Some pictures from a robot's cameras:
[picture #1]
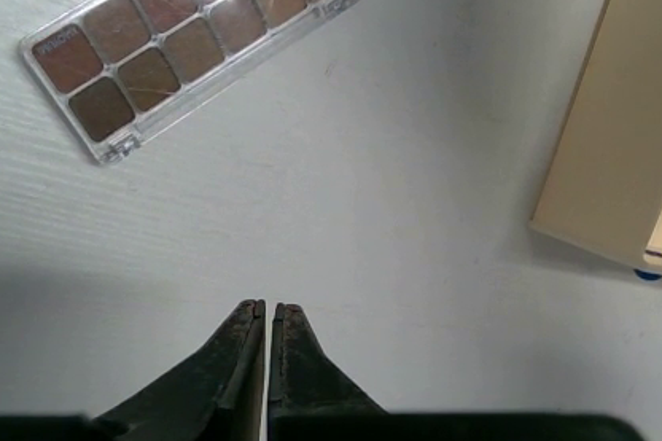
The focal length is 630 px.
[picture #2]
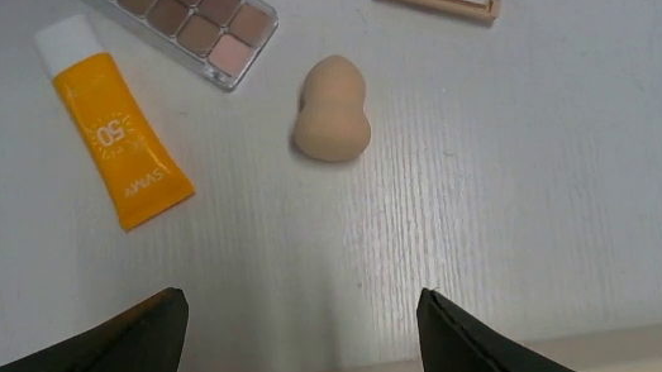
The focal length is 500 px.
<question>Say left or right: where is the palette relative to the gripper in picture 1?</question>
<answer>Left</answer>
